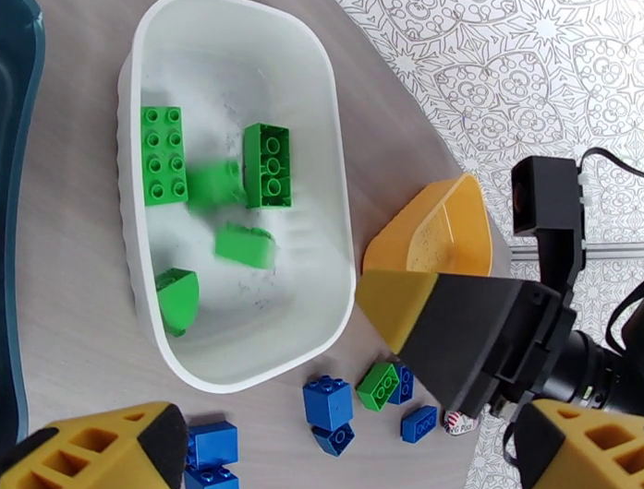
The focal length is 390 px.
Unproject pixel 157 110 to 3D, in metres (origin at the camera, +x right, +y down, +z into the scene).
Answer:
(-0.108, -0.088, 0.226)

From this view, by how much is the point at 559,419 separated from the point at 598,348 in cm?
14.7

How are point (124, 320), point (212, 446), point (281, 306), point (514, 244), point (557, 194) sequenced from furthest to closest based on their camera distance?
point (514, 244)
point (281, 306)
point (212, 446)
point (124, 320)
point (557, 194)

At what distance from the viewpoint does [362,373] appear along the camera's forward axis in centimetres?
41.9

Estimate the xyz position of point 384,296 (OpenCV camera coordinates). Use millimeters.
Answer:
(28, 23, 173)

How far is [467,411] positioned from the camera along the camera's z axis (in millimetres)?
149

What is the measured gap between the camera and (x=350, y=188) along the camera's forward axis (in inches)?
16.19

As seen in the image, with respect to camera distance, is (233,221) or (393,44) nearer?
(233,221)

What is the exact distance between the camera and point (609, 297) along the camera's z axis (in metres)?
0.707

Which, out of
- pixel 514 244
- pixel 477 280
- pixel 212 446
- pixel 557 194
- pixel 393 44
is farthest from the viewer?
pixel 514 244

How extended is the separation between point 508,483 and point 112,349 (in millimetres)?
861

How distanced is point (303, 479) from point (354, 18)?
21.11 inches

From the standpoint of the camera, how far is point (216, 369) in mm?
233

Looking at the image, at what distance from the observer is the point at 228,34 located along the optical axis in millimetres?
246

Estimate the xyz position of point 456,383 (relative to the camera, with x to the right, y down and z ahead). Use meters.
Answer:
(0.056, 0.058, 0.147)

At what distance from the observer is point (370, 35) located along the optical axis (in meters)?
0.457

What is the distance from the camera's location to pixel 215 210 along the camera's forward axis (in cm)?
28.4

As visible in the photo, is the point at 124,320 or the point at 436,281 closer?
the point at 436,281

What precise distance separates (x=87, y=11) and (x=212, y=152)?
15.6cm

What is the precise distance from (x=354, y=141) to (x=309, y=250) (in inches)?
6.46

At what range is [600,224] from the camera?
2.229 ft

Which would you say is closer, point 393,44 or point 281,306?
point 281,306

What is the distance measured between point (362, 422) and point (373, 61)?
1.461 ft
